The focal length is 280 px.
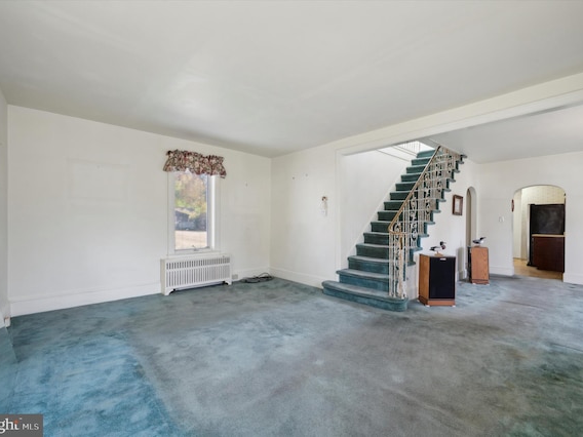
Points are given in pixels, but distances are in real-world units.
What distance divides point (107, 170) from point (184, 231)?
159 centimetres

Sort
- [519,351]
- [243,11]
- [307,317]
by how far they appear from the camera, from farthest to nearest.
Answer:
[307,317] > [519,351] > [243,11]

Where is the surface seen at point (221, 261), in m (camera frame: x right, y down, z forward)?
(-1.37, 0.84, 5.51)

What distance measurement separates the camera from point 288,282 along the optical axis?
19.0 feet

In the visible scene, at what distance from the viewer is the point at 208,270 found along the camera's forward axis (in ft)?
17.5

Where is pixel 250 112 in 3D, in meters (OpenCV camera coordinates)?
(-0.54, -1.44, 3.77)

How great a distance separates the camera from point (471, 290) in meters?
5.20

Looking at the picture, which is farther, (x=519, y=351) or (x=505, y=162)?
(x=505, y=162)

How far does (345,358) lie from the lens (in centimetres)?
263

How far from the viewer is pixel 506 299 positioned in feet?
15.1

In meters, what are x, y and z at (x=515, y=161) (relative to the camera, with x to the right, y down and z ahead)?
(5.56, -1.41, 6.67)

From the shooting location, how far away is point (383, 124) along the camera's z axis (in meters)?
4.23

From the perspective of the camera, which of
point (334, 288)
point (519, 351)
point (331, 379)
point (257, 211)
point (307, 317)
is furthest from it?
point (257, 211)

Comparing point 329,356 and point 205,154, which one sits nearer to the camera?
point 329,356

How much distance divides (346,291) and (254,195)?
3.02 metres

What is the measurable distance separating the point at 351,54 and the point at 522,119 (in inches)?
126

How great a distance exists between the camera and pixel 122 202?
4.60m

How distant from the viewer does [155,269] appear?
16.1 ft

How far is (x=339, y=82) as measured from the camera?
2.92 metres

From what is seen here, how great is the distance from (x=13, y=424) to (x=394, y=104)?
4380 millimetres

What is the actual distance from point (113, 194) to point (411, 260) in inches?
196

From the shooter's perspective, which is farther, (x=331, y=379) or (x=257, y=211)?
(x=257, y=211)

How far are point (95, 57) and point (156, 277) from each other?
11.4 feet
